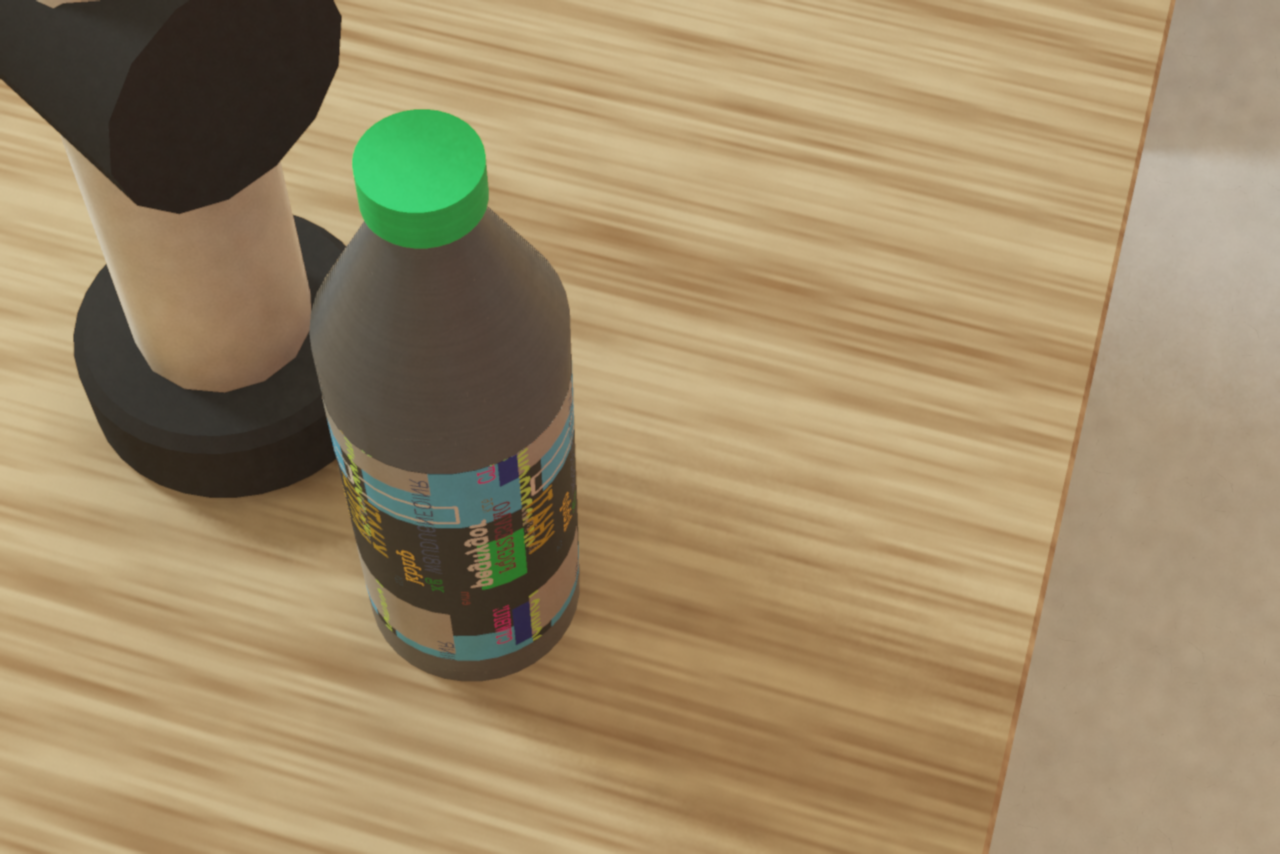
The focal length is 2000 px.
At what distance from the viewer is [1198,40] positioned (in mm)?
1814

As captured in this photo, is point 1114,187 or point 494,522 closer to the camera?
point 494,522

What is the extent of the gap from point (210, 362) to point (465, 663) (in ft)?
0.392

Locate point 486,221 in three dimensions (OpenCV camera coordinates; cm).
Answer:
(-3.6, -4.8, 46.8)

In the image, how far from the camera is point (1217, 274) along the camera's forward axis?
1675mm

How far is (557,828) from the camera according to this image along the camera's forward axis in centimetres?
58.1

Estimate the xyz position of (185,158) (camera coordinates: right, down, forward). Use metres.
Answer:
(-0.115, -0.068, 0.505)

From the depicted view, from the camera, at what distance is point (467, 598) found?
559 millimetres

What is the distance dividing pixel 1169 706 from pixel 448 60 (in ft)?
3.036

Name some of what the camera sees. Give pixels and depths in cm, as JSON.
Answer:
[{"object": "bottle", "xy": [450, 407], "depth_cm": 48.0}]

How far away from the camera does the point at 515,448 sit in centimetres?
50.2

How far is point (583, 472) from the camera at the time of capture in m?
0.645

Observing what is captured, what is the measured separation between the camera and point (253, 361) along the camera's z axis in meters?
0.611

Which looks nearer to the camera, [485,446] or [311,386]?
[485,446]

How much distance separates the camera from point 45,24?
1.584 feet

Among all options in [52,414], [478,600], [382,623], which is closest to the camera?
[478,600]

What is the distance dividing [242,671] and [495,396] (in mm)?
171

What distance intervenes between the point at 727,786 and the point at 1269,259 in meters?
1.231
